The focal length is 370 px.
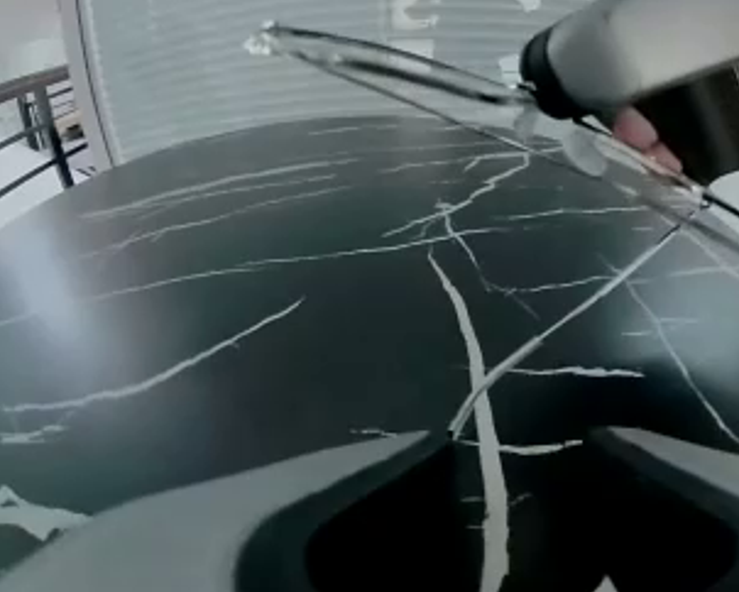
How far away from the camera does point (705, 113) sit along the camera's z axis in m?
0.090

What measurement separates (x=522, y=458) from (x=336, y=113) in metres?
0.622

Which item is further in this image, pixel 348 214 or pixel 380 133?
pixel 380 133

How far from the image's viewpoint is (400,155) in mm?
389

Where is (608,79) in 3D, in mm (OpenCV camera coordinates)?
(48, -47, 59)

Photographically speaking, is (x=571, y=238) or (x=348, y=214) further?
(x=348, y=214)

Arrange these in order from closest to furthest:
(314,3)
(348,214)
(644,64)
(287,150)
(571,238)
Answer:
(644,64) < (571,238) < (348,214) < (287,150) < (314,3)

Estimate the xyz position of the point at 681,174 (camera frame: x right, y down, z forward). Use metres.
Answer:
(0.115, -0.046, 0.100)

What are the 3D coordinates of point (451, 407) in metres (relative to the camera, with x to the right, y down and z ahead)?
(0.029, 0.044, 0.140)

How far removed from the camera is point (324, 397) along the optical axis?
0.158 metres

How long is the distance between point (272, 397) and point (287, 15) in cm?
62.8

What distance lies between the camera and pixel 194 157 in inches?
19.23

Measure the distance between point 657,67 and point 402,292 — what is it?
0.528 ft

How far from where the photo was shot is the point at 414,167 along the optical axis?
352 millimetres

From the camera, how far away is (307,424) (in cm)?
14.9

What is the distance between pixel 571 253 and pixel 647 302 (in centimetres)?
6.0

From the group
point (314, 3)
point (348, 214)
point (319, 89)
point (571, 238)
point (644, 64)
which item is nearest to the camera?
point (644, 64)

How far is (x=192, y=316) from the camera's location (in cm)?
21.6

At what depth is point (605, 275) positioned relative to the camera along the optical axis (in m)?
0.179

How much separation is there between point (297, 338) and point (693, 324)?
198mm

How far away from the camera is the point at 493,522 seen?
0.104 metres

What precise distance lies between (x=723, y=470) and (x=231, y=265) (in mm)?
264

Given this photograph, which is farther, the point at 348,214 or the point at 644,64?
the point at 348,214
